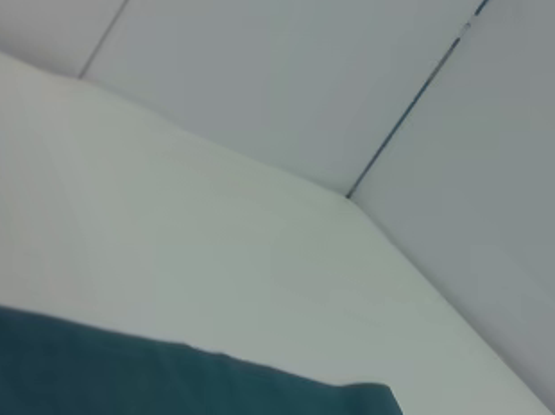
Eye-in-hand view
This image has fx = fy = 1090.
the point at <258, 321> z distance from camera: 76.9 cm
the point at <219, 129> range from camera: 112.2 cm
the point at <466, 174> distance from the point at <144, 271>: 54.0 cm
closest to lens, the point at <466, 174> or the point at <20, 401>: the point at <20, 401>
